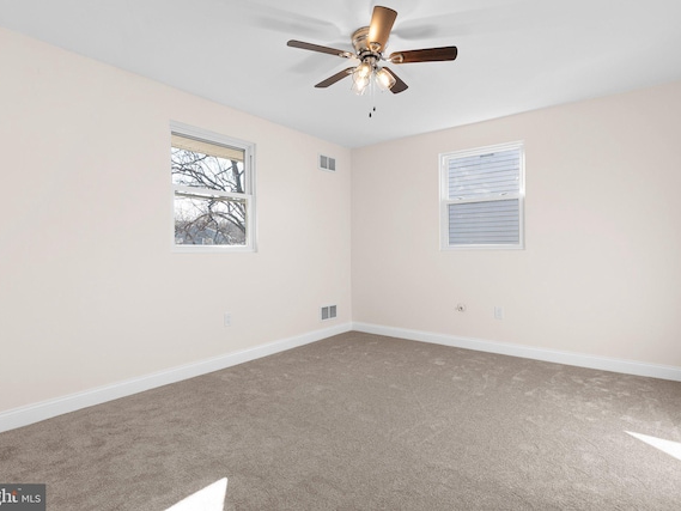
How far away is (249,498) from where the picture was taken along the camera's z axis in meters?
1.75

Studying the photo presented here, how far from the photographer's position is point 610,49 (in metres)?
2.66

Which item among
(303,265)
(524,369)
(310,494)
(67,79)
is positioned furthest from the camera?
(303,265)

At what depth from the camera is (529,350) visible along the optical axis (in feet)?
12.9

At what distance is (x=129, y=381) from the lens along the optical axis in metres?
3.06

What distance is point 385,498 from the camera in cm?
173

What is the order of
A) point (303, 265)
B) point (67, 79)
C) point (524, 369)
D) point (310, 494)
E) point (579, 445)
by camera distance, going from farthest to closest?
point (303, 265)
point (524, 369)
point (67, 79)
point (579, 445)
point (310, 494)

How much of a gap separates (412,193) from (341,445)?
334 cm

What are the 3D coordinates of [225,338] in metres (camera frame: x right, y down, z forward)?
(-1.15, 0.83, 3.80)

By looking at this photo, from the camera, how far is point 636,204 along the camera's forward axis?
336 centimetres

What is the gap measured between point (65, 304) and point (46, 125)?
125 centimetres

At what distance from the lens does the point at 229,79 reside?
3174mm

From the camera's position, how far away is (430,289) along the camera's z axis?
468 cm

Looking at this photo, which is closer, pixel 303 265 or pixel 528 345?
pixel 528 345

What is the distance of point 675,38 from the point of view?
2.53m

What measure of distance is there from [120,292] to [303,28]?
239 cm

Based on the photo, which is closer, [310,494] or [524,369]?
[310,494]

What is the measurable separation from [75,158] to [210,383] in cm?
205

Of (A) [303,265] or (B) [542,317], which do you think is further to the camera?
(A) [303,265]

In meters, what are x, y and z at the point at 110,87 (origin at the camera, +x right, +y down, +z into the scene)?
(-1.78, -1.30, 2.96)

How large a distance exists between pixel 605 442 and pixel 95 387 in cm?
347

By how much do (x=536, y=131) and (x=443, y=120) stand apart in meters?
0.95

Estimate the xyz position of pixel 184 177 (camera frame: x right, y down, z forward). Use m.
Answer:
(-1.45, -0.73, 3.55)
